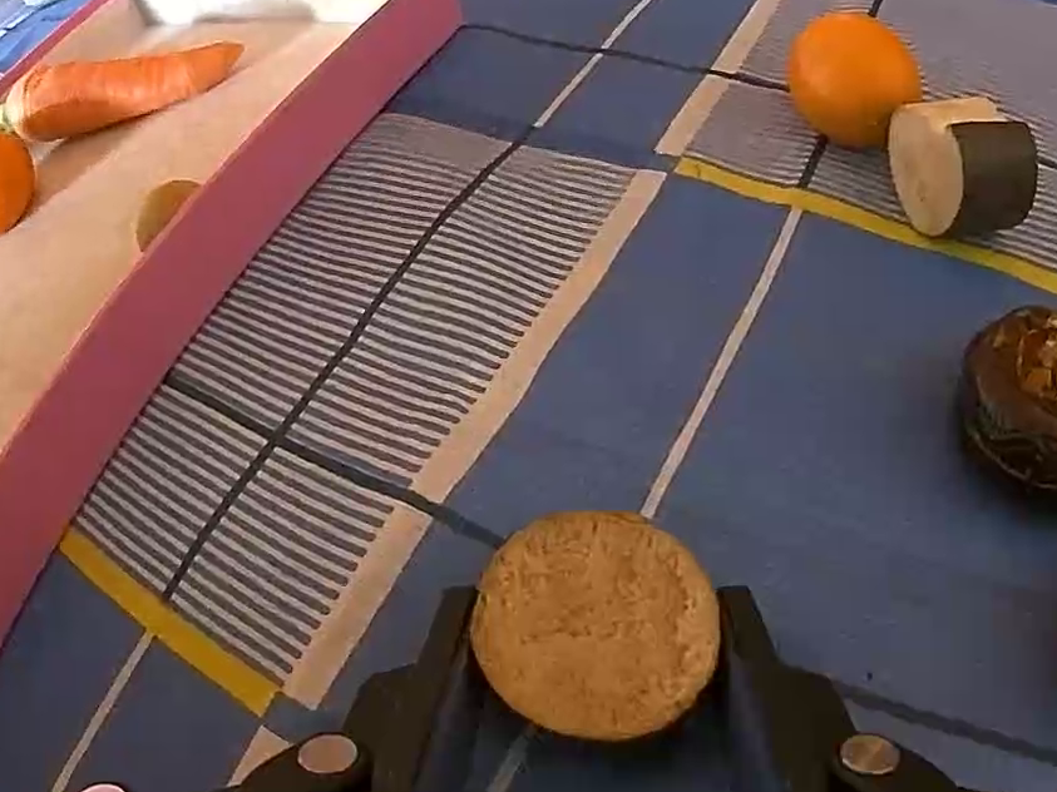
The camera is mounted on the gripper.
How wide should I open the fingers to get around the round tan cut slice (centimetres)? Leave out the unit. 3.5
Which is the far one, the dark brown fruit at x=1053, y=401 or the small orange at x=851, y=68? small orange
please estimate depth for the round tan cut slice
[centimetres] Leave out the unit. 10.5
